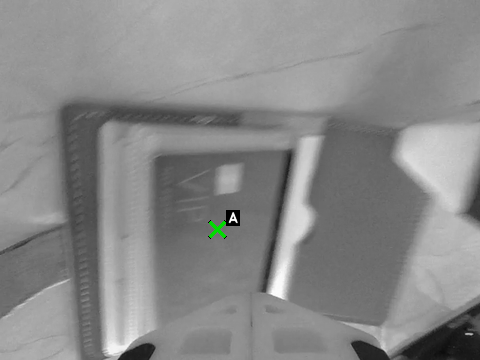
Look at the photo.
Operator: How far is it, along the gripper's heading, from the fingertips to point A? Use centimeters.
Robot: Approximately 3.7 cm.
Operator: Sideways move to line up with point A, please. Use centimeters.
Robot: Left 1.3 cm.
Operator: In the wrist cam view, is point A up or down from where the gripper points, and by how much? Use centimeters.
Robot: Up 0.4 cm.
